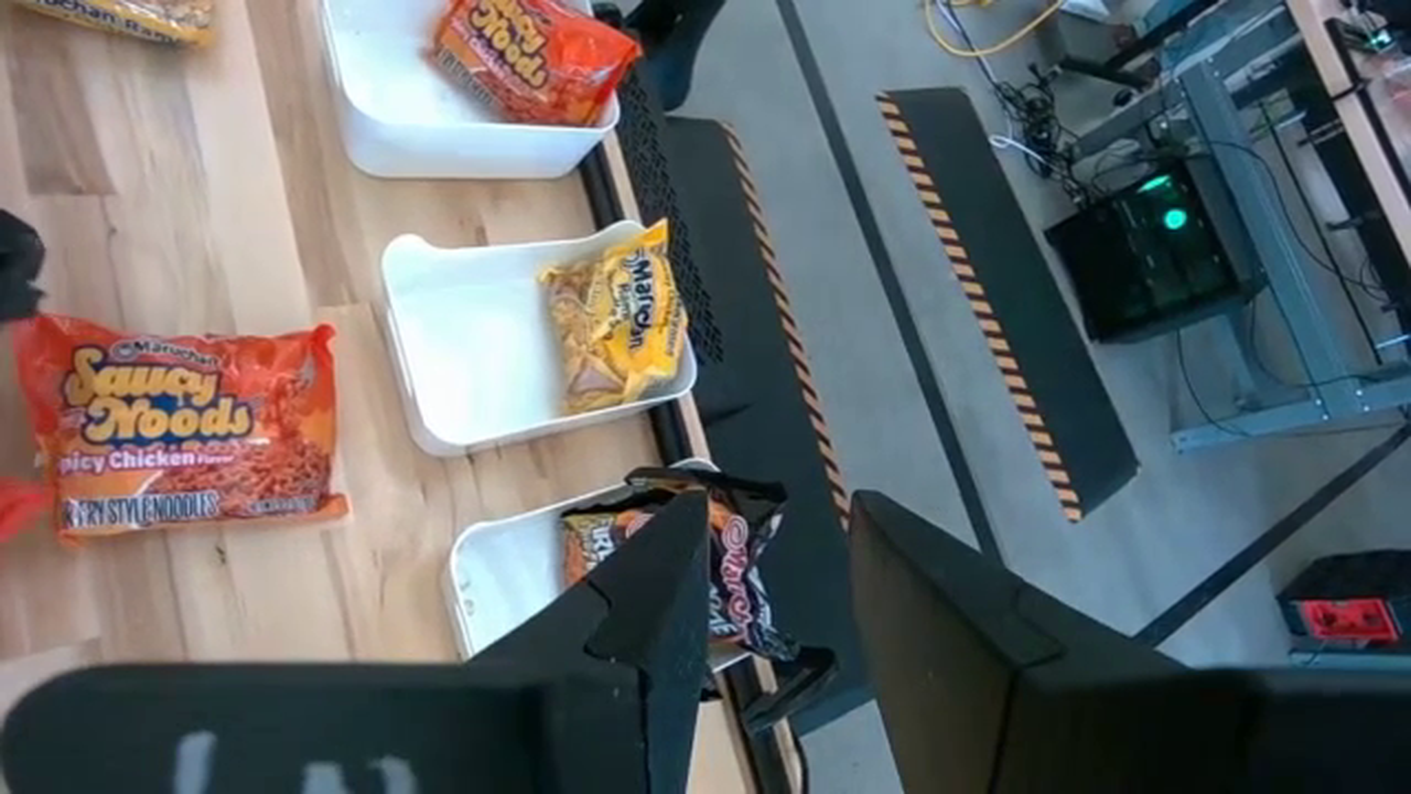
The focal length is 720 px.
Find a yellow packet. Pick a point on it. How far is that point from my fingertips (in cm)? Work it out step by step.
Where the fingertips would meet: at (786, 522), depth ≈ 10.9 cm
Yellow packet: at (614, 301), depth ≈ 50.3 cm
Forward = object depth − fingertip depth = 50.3 − 10.9 = 39.4 cm
Right of the fingertips ≈ -8.3 cm
Down from the fingertips ≈ -8.8 cm
Total distance = √(forward² + right² + down²) = √(39.4² + (-8.3)² + (-8.8)²) = 41.2 cm
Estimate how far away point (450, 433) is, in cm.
49.0
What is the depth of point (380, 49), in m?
0.551
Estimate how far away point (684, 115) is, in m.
1.839
